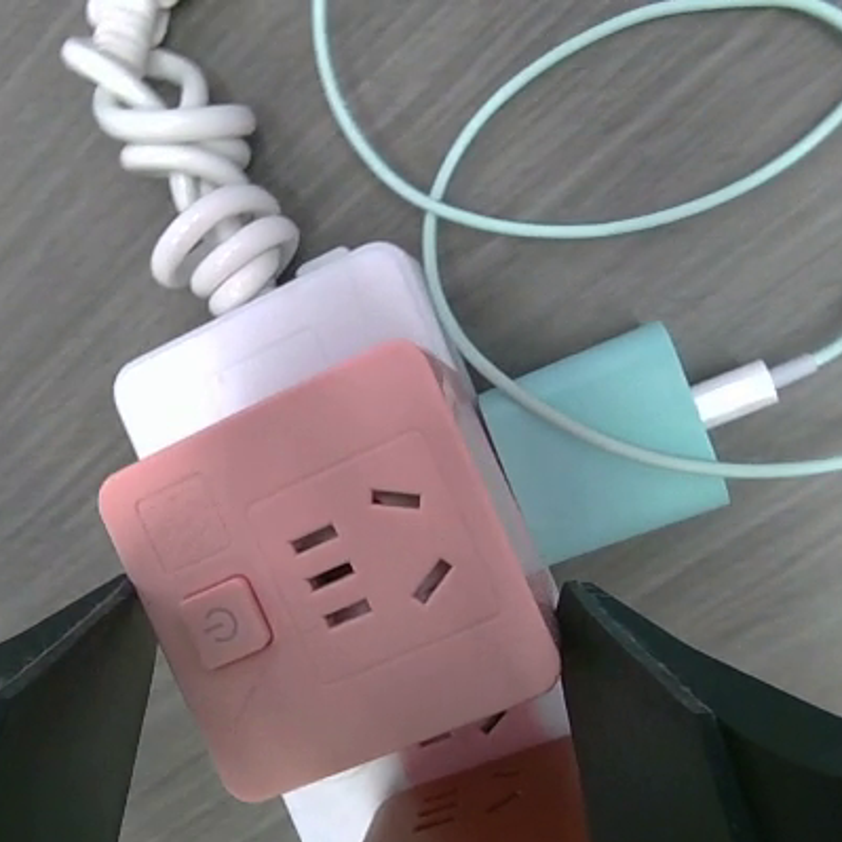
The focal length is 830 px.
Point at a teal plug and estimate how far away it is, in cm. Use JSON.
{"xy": [587, 496], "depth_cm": 18.5}
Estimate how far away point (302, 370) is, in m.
0.183
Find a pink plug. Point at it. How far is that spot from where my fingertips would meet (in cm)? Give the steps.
Where the fingertips would meet: at (356, 605), depth ≈ 14.9 cm
Pink plug: at (319, 558), depth ≈ 12.8 cm
Forward = object depth - fingertip depth = 12.8 - 14.9 = -2.1 cm
Right of the fingertips ≈ -0.5 cm
Down from the fingertips ≈ -1.0 cm
Straight-line distance = √(forward² + right² + down²) = √((-2.1)² + (-0.5)² + (-1.0)²) = 2.4 cm
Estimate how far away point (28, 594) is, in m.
0.255
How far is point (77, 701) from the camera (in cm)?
10.9
